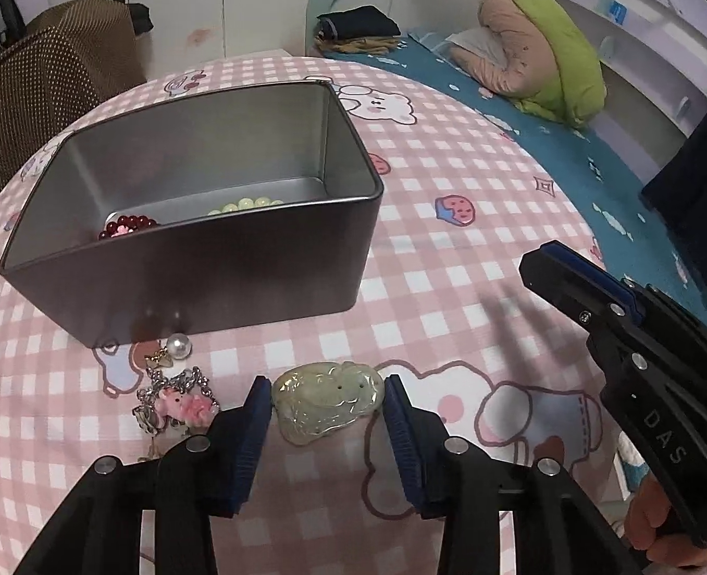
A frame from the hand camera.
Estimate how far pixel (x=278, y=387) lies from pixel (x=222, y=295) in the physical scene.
about 4.2 cm
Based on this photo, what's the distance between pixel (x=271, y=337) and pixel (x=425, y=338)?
about 7.1 cm
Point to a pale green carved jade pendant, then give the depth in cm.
(x=329, y=401), 12.0 cm
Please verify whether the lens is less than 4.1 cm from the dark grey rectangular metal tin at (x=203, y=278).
no
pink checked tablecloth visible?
yes
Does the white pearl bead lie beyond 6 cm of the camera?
yes
